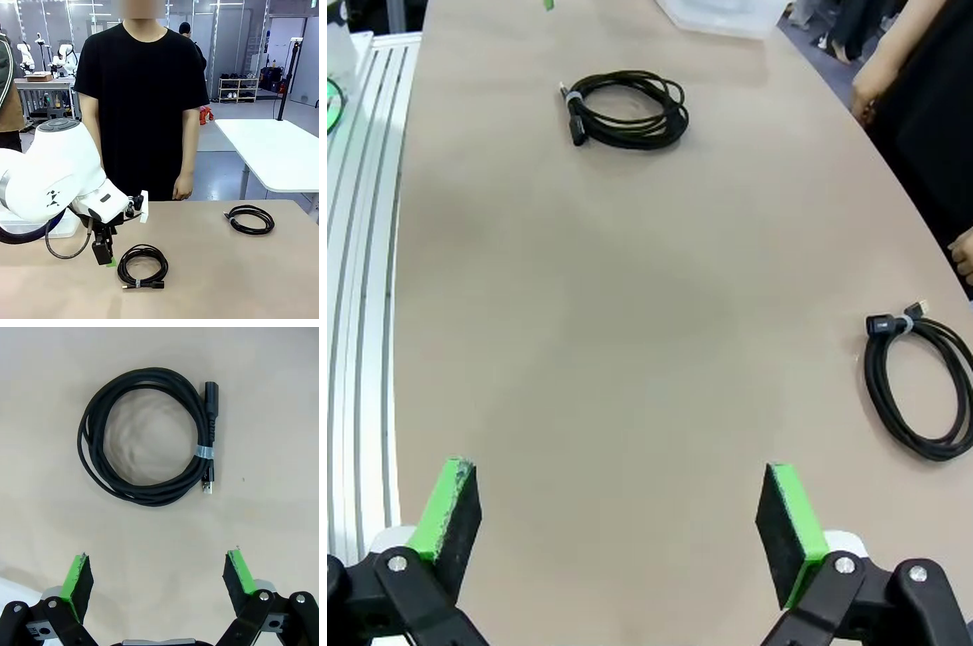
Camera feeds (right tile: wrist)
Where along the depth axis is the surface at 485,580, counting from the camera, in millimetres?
283 millimetres
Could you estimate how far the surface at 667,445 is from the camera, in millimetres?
360 millimetres
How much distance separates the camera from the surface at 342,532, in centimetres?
39.1 centimetres
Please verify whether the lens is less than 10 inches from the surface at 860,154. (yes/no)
no
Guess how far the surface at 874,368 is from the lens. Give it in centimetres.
42.5 centimetres
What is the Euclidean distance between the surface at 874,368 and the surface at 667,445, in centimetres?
20.4 centimetres
